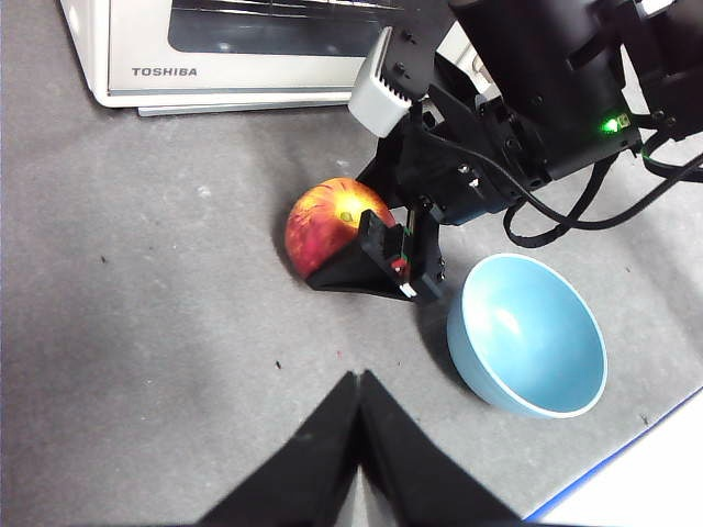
To fit around the empty bowl, the fingers should spread 116 millimetres.
Looking at the empty bowl and the apple, the one further back is the empty bowl.
The distance from the apple at (x=330, y=214) to the empty bowl at (x=527, y=335) is 199 millimetres.
